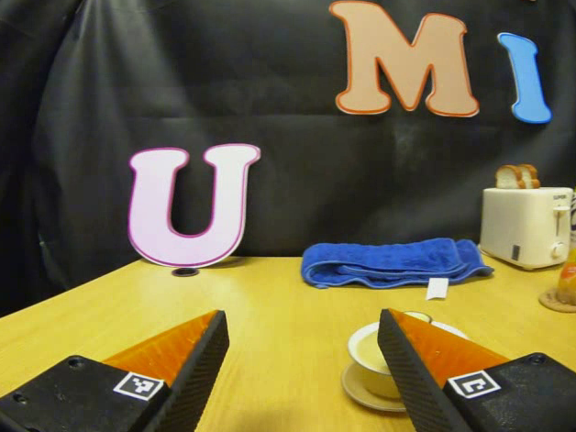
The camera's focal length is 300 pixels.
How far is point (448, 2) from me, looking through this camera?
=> 0.471 m
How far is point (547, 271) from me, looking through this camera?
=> 0.364 m
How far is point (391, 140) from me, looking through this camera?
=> 0.559 m
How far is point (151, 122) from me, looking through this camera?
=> 0.589 m
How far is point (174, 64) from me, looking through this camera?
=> 0.569 m
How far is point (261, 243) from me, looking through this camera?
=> 0.637 m
